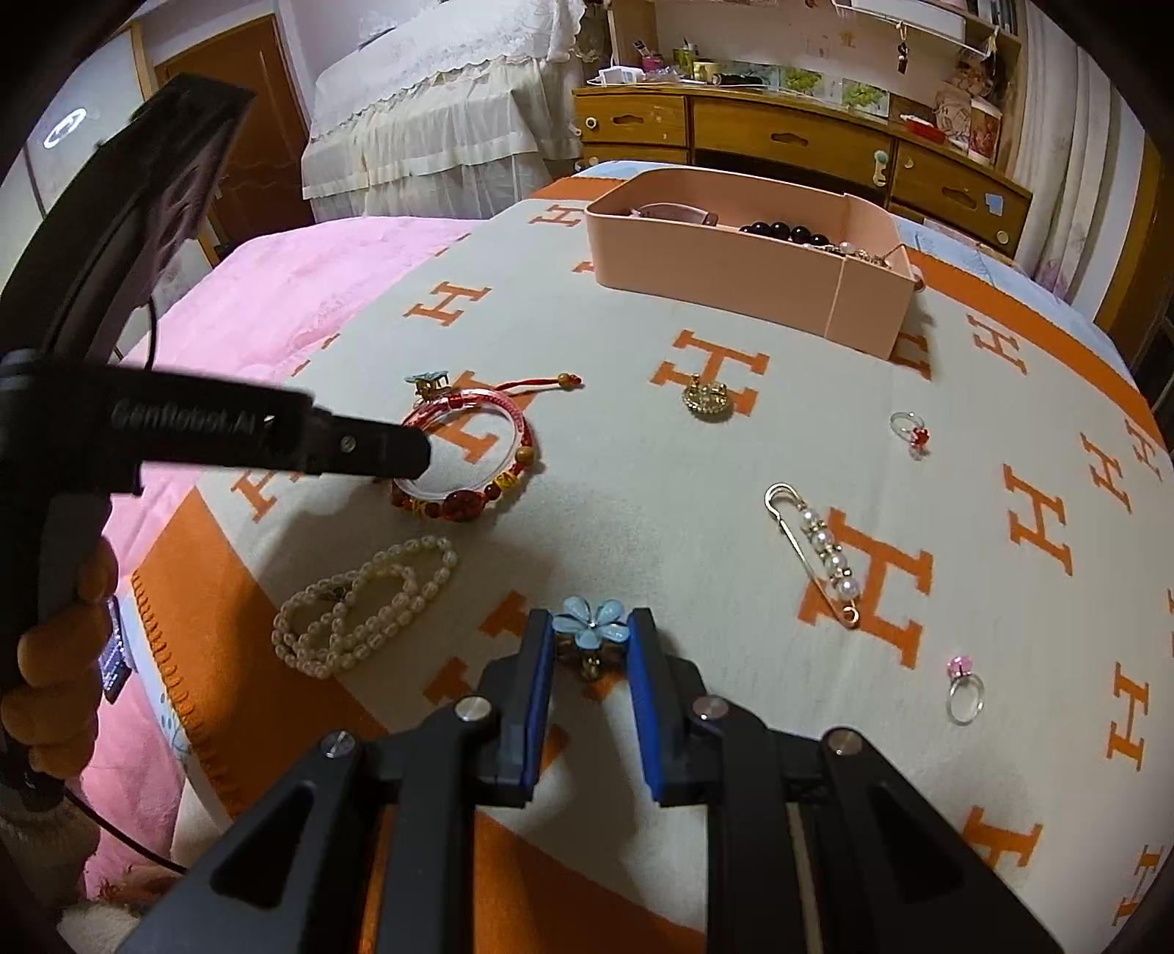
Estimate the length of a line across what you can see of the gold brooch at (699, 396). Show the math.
Actual span ~ 2.0 cm
Edges: (682, 392), (730, 405)
Span in the image = sqrt((730 - 682)**2 + (405 - 392)**2) = 50 px
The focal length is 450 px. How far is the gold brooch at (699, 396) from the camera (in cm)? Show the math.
Distance = focal length * actual span / span in the image = 450 * 2.0 / 50 = 18.0 cm
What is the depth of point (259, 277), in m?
0.806
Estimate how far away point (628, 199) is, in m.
0.242
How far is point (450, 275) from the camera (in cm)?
27.7
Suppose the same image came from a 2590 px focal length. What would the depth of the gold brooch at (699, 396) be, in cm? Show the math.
Distance = focal length * actual span / span in the image = 2590 * 2.0 / 50 = 103.6 cm
